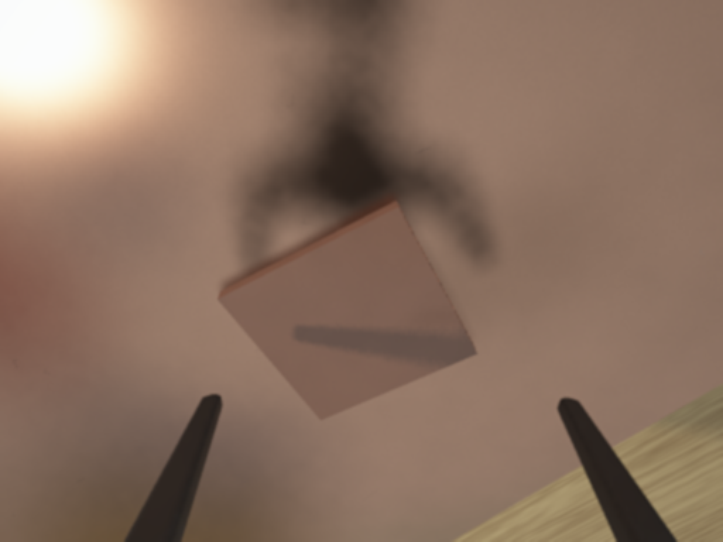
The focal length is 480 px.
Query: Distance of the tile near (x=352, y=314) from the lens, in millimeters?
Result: 141 mm.
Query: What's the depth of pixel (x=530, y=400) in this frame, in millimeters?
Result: 169 mm.
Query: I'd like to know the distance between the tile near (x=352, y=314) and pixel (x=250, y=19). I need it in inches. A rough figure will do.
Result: 3 in.
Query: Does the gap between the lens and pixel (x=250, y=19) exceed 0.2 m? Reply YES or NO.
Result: NO.
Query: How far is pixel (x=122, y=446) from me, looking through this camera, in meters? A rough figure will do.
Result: 0.17 m.
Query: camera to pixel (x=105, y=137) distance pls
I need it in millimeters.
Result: 116 mm.
